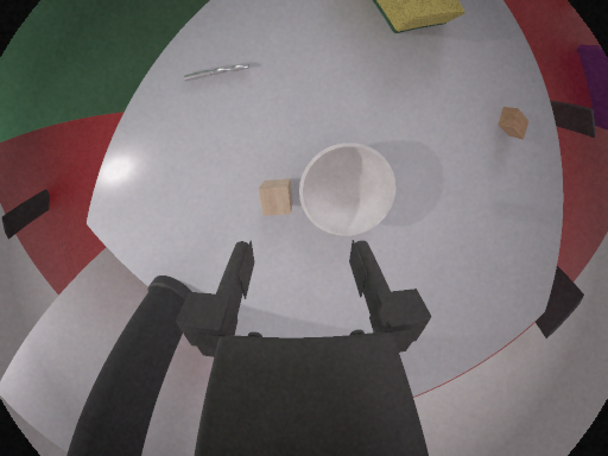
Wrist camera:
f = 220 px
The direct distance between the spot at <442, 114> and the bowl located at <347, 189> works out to thirteen centimetres.
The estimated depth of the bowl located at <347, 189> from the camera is twenty-one centimetres.
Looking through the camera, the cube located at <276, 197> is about nineteen centimetres away.
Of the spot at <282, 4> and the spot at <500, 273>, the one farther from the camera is the spot at <500, 273>.
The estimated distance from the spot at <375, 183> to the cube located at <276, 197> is ten centimetres.
